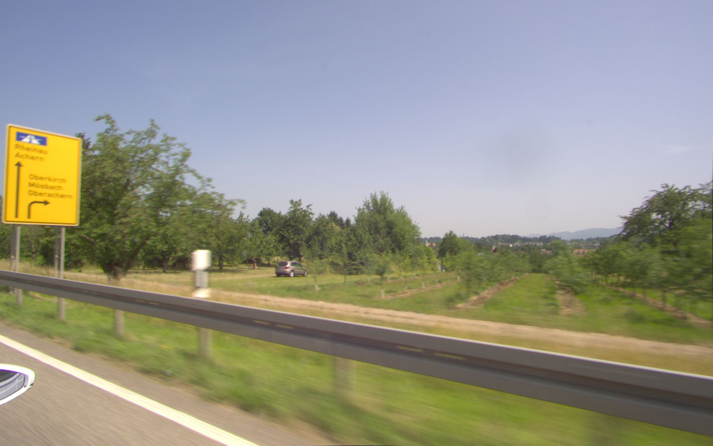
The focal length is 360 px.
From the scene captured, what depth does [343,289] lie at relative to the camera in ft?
83.1

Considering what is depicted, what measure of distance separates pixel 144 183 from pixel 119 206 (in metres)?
2.25

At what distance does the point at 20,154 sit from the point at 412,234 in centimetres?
5092

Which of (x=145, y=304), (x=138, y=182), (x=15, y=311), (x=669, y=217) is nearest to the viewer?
(x=145, y=304)

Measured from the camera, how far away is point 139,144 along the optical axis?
15.5m

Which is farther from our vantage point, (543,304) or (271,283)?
(271,283)

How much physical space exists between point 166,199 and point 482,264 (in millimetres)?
17287

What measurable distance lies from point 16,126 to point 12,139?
385mm

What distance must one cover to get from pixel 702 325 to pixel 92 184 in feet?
85.7

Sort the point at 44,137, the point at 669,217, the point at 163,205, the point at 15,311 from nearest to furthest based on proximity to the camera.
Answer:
the point at 15,311, the point at 44,137, the point at 163,205, the point at 669,217

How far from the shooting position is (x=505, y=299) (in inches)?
877

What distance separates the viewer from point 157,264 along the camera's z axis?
45.6m

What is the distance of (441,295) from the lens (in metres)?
24.1

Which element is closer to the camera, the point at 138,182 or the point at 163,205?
the point at 163,205

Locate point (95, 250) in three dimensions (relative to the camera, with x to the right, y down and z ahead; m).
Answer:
(-10.19, 0.77, 14.24)

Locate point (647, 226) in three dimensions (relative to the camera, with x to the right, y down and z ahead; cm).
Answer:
(3151, -34, 3957)

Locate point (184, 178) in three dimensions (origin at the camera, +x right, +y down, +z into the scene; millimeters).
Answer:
(-6912, -1973, 14563)

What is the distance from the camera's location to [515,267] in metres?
38.8

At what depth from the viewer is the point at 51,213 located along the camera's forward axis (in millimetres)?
10777

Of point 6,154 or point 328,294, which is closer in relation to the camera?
point 6,154

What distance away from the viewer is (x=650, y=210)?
40.0 metres

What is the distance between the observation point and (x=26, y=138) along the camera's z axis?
1030cm

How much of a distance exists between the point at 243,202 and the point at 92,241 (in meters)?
5.97
